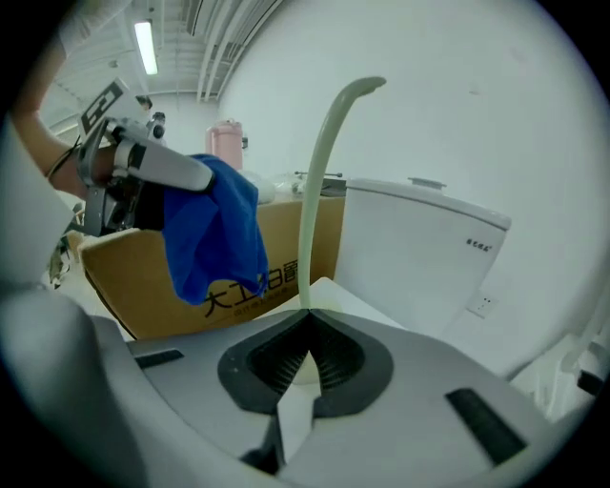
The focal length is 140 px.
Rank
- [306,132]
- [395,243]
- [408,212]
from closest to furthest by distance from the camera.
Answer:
[408,212], [395,243], [306,132]

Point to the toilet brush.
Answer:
(320, 171)

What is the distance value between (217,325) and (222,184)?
0.44 meters

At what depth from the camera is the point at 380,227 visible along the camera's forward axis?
311 millimetres

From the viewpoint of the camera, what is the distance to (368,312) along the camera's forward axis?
341 mm

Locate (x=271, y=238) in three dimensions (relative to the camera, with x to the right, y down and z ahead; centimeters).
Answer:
(-10.1, -0.5, 38.6)

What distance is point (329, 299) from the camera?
380 mm

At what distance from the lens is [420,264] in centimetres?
25.6

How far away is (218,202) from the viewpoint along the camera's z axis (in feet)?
0.39

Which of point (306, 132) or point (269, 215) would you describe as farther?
point (306, 132)

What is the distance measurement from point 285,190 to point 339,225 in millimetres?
270

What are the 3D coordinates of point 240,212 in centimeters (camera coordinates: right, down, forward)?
(-6.6, -2.8, 13.3)

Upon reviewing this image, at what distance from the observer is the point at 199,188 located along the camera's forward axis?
104 millimetres

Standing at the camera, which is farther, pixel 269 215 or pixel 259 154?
pixel 259 154

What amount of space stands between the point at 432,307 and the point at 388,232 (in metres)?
0.20

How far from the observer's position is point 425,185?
0.783 feet

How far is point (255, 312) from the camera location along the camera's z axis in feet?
1.43

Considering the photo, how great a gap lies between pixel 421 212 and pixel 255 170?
1.44m
